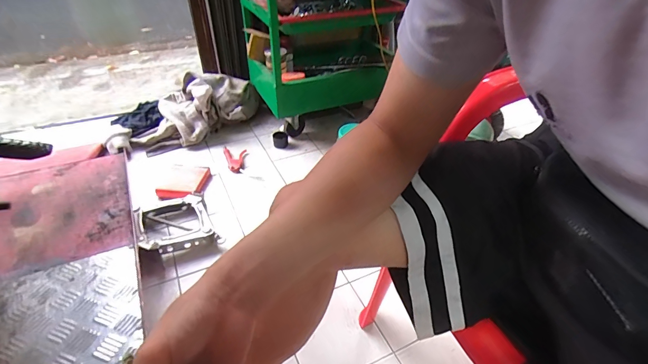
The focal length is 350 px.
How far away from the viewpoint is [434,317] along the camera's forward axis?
413 mm

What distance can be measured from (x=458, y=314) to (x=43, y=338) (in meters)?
0.655

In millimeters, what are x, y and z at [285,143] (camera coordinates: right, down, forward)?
(-150, -152, 1367)

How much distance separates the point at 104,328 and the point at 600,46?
2.413ft

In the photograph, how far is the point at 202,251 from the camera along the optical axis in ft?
3.066

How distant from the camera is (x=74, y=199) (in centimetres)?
82.7

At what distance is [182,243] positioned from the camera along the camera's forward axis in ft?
3.027

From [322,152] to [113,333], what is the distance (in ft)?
2.988

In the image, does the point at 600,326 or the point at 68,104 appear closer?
the point at 600,326

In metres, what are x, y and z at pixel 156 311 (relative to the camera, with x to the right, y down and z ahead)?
(-0.389, 0.301, 0.808)

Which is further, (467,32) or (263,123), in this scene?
(263,123)

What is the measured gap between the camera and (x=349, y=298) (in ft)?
2.778

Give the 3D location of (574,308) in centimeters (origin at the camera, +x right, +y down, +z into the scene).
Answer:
(24.3, 12.3, 33.7)

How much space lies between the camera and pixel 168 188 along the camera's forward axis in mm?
1097

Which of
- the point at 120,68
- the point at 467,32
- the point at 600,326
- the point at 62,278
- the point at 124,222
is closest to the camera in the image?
the point at 467,32

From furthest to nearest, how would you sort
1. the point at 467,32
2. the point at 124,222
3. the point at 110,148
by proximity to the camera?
the point at 110,148, the point at 124,222, the point at 467,32

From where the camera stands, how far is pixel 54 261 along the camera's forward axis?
2.261ft

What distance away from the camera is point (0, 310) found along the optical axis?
60.5 centimetres

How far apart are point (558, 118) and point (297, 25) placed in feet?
3.480

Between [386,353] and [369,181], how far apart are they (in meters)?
0.565

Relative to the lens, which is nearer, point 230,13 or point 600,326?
point 600,326

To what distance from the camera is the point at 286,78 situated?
49.37 inches

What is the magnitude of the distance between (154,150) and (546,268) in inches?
48.61
